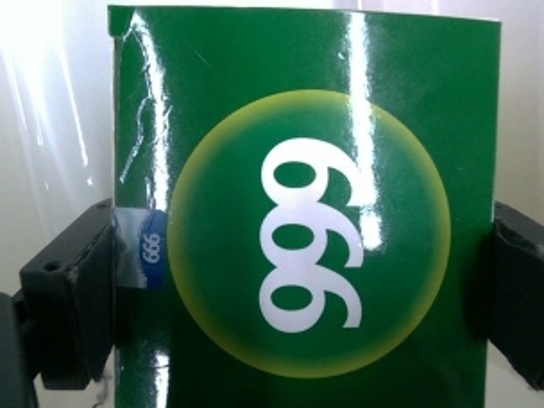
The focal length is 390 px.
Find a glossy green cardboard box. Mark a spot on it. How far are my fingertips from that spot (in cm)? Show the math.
Where the fingertips would meet: pixel (293, 215), depth ≈ 11.2 cm
Glossy green cardboard box: pixel (306, 117), depth ≈ 6.6 cm
Ahead = object depth - fingertip depth = 6.6 - 11.2 = -4.6 cm
Right of the fingertips ≈ -0.1 cm
Down from the fingertips ≈ -1.9 cm
Distance = √(ahead² + right² + down²) = √((-4.6)² + (-0.1)² + (-1.9)²) = 5.0 cm
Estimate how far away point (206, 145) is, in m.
0.066
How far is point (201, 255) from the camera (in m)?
0.067
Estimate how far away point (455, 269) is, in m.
0.071
